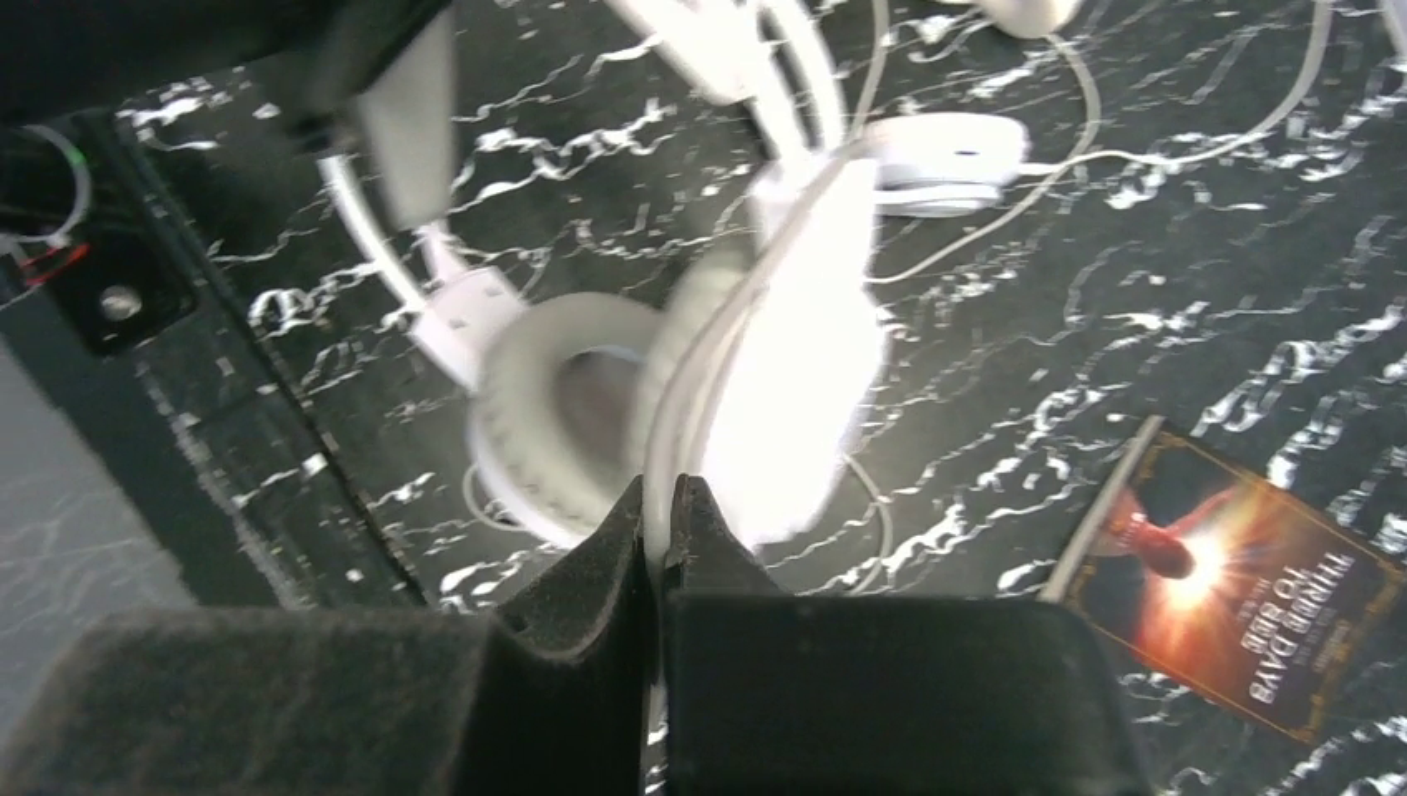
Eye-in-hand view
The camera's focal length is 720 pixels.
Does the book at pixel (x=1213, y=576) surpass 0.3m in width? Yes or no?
no

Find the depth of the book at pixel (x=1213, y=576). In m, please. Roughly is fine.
Close to 0.47m.

